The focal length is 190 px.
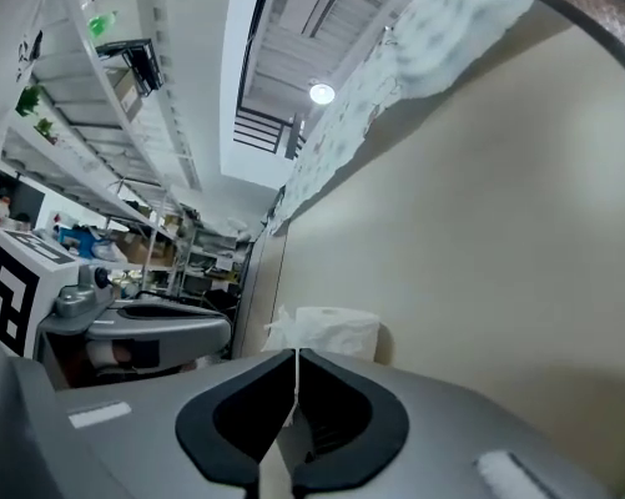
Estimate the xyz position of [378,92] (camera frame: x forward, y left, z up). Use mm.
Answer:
(265, -118, 267)

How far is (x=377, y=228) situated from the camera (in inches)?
11.05

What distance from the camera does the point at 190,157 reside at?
8.922 feet

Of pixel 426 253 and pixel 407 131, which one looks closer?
pixel 426 253

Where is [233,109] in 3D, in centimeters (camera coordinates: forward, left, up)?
(206.7, 100.9, 190.3)

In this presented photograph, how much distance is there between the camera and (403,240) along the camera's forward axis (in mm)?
229

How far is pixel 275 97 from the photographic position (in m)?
3.839

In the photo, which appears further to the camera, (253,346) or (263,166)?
(263,166)

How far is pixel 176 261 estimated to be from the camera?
2518mm

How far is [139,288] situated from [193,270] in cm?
186.9

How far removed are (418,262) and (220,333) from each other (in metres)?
0.209

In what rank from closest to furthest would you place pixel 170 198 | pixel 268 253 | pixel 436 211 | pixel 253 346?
pixel 436 211 → pixel 253 346 → pixel 268 253 → pixel 170 198

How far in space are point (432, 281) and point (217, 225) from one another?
12.269 ft

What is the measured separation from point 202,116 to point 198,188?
2.208 metres

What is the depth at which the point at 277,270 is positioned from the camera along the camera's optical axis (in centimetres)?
86.3

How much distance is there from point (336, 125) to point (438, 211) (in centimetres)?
45.4

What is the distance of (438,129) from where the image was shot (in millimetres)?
198

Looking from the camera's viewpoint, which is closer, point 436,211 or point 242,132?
point 436,211

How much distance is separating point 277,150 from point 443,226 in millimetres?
3707

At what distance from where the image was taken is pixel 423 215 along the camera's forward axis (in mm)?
207

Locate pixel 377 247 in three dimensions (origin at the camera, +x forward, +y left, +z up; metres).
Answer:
(0.272, -0.095, 0.003)

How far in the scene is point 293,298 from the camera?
558 mm

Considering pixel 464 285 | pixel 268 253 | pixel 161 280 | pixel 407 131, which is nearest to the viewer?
pixel 464 285
